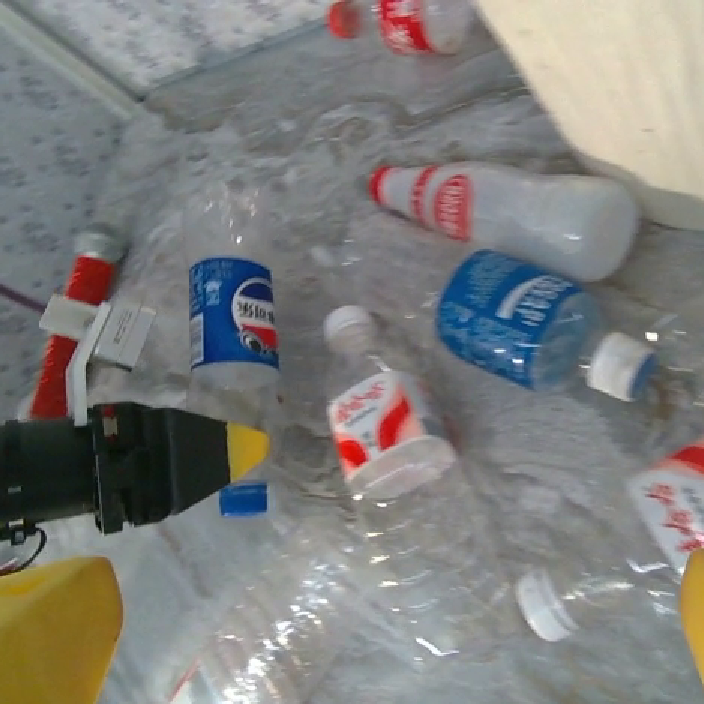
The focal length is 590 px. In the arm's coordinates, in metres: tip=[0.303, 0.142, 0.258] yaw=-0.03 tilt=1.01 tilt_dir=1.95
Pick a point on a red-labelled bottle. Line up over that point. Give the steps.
Red-labelled bottle: pixel (386, 421)
Where the gripper would land: (656, 613)
Error right in the picture ≈ -0.117 m
Error up in the picture ≈ 0.104 m
Picture right, in the arm's axes = (cos(yaw), sin(yaw)) = (cos(-0.03), sin(-0.03)) = (1.000, -0.030)
Picture up, in the arm's axes = (-sin(yaw), cos(yaw)) = (0.030, 1.000)
Move = error right × picture right + error up × picture up = -0.117 × (1.000, -0.030) + 0.104 × (0.030, 1.000) = (-0.114, 0.108) m
Goal = tip + move = (0.303, 0.142) + (-0.114, 0.108) = (0.189, 0.250) m
Distance to move = √((-0.114)² + 0.108²) = 0.157 m
Lined up before the move (within 0.02 m)? 0.157 ≥ 0.02, so no
